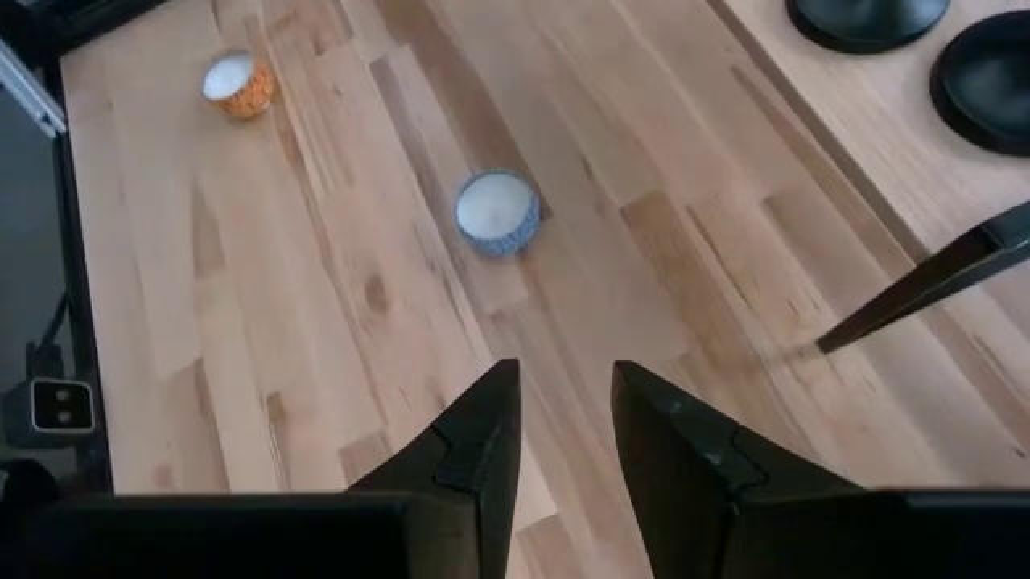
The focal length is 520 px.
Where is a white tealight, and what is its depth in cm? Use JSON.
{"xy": [494, 201], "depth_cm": 38.6}
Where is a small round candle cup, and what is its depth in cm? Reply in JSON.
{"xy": [237, 87], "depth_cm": 46.6}
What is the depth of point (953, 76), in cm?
21.9
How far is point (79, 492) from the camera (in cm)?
41.4
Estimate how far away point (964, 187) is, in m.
0.212
